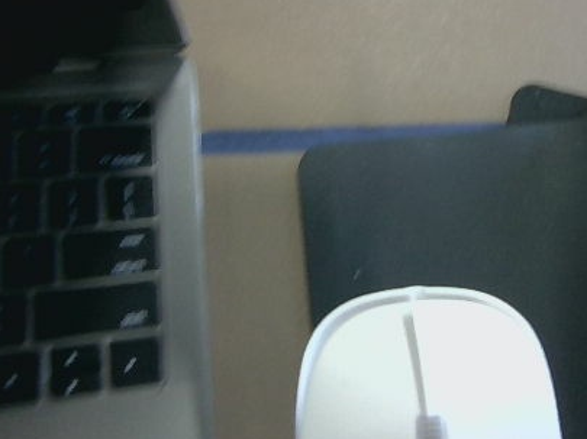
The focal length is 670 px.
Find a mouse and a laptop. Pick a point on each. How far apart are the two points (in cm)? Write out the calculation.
Mouse: pixel (426, 399), depth ≈ 15.9 cm
Laptop: pixel (65, 391), depth ≈ 22.4 cm
Difference across the image ≈ 11.8 cm
Depth difference = 22.4 - 15.9 = 6.5 cm
Straight-line distance = √(difference across the image² + depth difference²) = √(11.8² + 6.5²) = 13.5 cm
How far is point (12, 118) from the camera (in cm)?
24.0
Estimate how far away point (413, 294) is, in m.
0.173
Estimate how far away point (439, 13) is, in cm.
28.7
